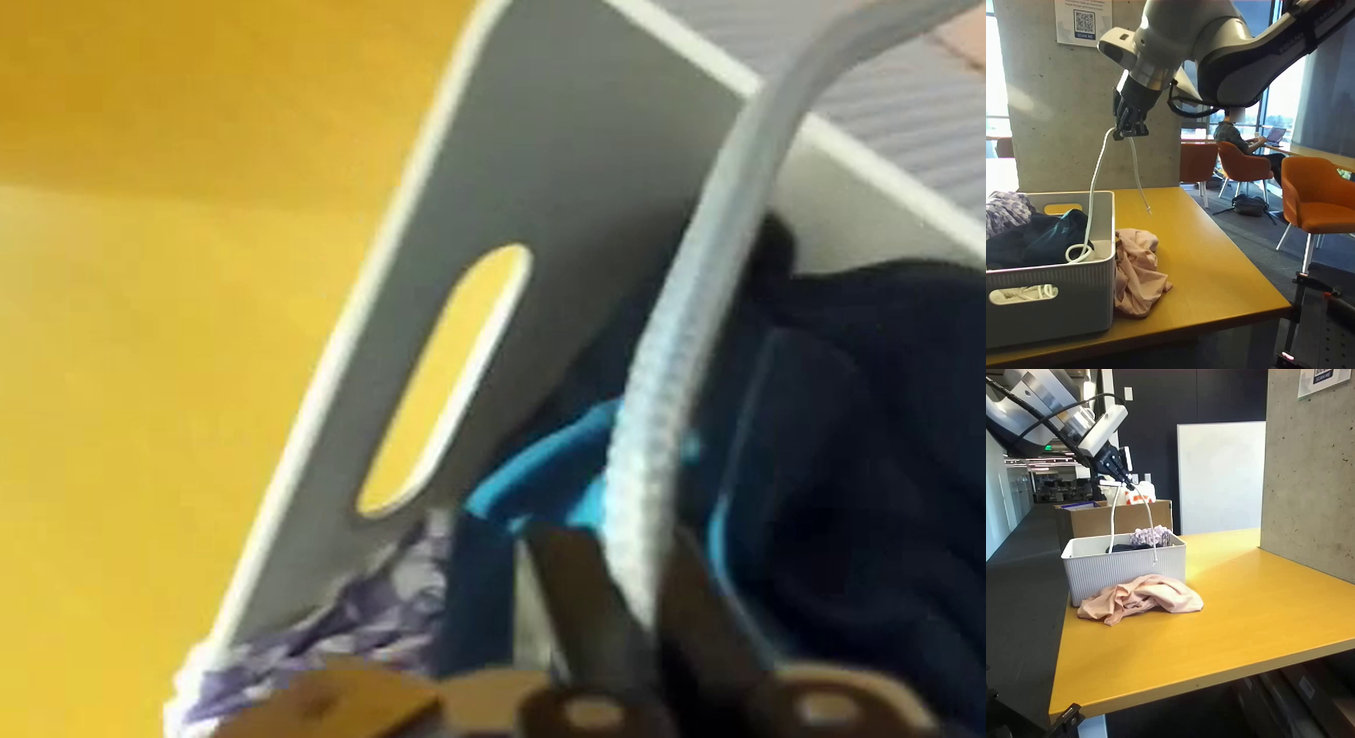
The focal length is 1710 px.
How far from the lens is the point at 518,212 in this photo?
453 mm

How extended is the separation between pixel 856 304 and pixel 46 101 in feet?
1.379

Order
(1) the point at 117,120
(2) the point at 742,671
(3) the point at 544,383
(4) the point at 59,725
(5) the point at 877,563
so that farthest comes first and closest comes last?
(4) the point at 59,725
(1) the point at 117,120
(3) the point at 544,383
(5) the point at 877,563
(2) the point at 742,671

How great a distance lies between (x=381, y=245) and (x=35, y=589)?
1.552ft

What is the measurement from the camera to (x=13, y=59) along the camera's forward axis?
76.1 cm

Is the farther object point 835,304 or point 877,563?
point 835,304

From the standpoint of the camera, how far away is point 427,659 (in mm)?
527

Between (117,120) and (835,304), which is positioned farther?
(117,120)

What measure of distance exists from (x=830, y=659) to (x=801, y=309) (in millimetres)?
121

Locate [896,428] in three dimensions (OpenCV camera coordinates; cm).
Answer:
(9.8, 1.5, 43.3)

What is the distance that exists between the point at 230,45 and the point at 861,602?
37.9 centimetres

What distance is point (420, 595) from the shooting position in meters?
0.540

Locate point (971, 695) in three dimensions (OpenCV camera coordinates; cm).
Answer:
(10.4, 7.2, 38.3)

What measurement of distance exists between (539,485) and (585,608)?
0.355 m

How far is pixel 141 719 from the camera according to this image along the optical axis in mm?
791

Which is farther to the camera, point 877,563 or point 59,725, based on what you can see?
point 59,725

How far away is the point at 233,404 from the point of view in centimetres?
70.9

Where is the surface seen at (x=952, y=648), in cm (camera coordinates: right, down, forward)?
(10.0, 6.2, 38.6)

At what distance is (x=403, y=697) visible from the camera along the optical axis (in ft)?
0.412

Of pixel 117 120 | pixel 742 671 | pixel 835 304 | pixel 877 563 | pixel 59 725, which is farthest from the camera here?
pixel 59 725

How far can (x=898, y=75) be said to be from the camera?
0.393 metres

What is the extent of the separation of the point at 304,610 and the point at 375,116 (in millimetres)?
197

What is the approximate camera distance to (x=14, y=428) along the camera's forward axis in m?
0.816
